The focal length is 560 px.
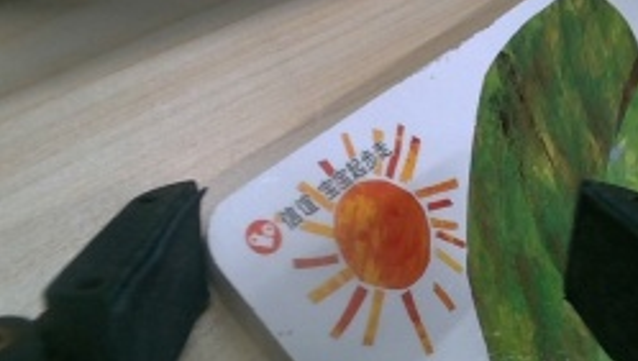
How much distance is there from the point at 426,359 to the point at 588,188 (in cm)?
5.0

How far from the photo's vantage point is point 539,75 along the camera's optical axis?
162 millimetres

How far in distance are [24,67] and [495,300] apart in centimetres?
11.3

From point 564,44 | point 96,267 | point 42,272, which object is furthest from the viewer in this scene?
point 564,44

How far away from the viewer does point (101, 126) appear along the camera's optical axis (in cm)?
11.3

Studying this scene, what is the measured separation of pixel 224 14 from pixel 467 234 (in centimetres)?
8.0

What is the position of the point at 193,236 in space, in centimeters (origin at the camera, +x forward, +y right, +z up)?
(8.7, -1.9, -0.9)

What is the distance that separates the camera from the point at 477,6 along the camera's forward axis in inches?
6.96

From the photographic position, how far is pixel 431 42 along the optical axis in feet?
0.529

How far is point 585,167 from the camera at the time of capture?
0.154 m

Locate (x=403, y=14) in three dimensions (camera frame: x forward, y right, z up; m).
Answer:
(0.162, 0.025, 0.049)

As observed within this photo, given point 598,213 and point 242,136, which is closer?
point 598,213

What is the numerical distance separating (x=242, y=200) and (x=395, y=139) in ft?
0.137

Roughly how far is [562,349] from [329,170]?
6.9 centimetres

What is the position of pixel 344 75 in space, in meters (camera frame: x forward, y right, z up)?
(0.143, 0.007, 0.027)

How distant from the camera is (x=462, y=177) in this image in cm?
13.8

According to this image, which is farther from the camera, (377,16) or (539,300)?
(377,16)

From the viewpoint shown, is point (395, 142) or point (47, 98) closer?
point (47, 98)

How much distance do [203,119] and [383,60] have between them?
55 mm

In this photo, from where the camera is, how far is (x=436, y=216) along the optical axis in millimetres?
131

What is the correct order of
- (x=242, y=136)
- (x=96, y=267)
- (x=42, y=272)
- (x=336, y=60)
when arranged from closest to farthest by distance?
(x=96, y=267)
(x=42, y=272)
(x=242, y=136)
(x=336, y=60)

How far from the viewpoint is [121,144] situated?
11.3 centimetres

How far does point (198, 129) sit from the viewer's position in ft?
0.397
